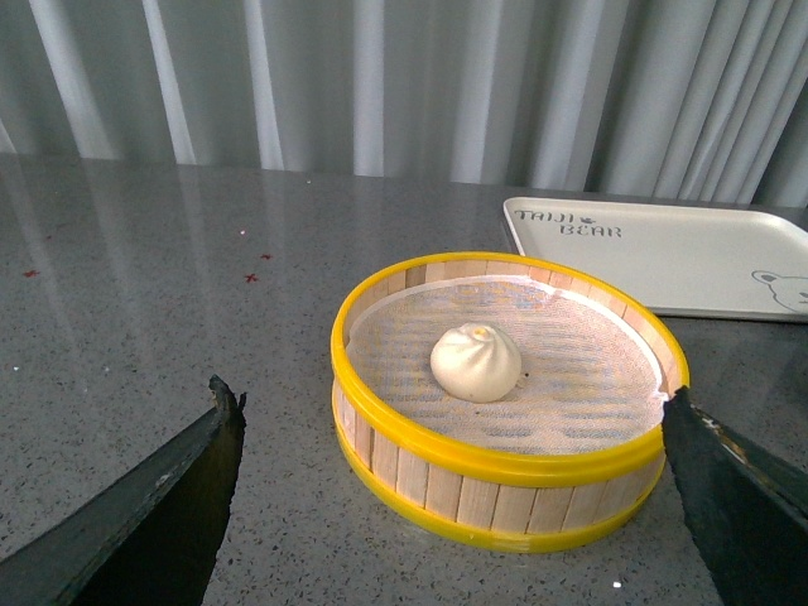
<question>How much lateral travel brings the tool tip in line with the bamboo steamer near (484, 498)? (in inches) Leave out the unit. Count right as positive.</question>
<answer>1.2</answer>
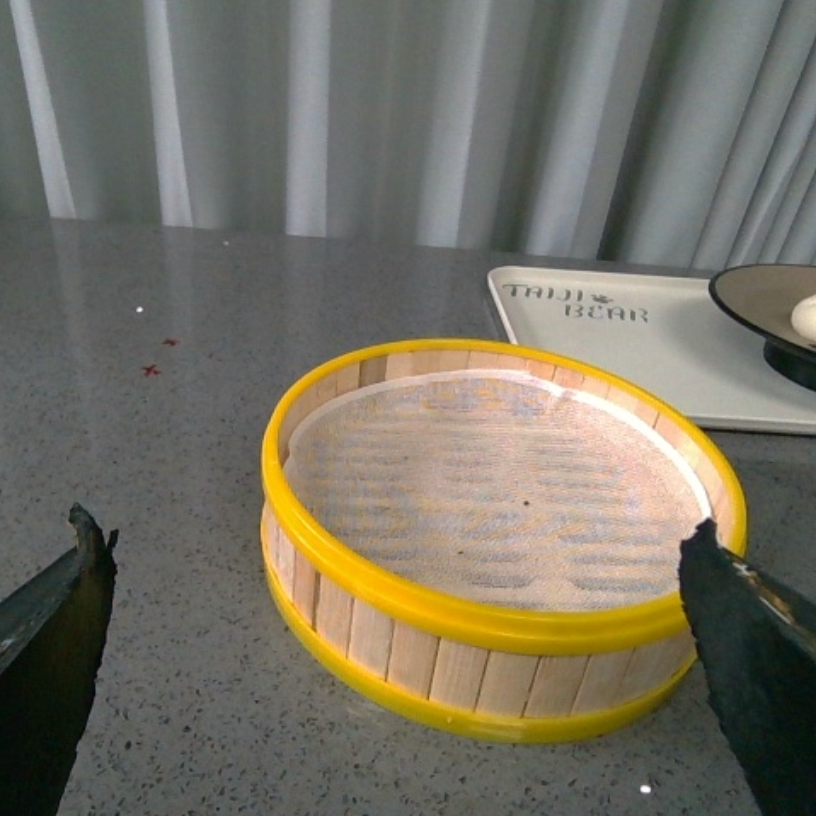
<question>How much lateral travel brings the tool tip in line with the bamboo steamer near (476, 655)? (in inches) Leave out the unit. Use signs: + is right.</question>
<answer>1.7</answer>
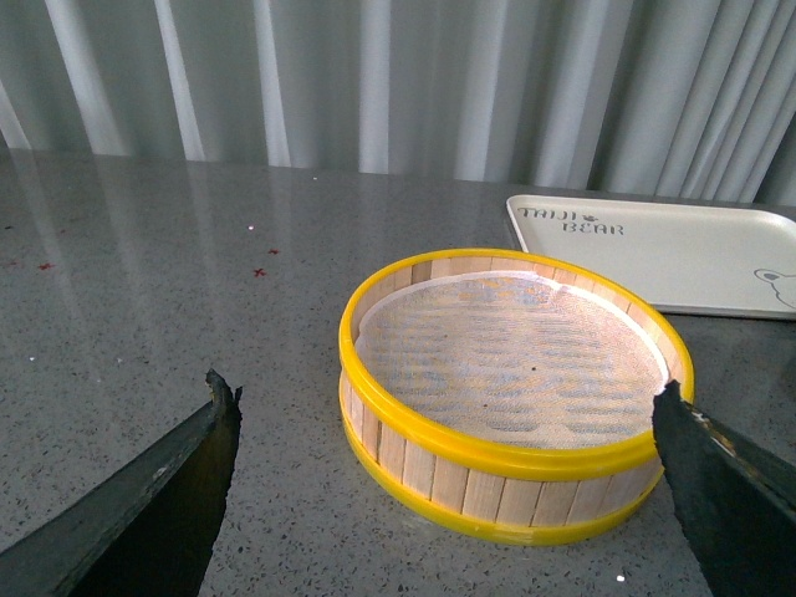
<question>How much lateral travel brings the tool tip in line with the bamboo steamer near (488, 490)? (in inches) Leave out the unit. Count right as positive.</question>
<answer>1.4</answer>
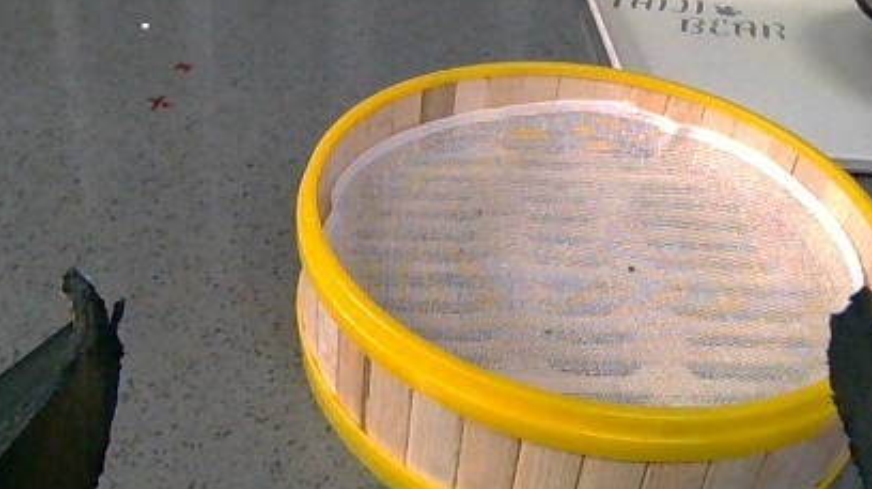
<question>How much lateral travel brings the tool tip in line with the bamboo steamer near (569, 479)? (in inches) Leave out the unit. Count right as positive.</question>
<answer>1.7</answer>
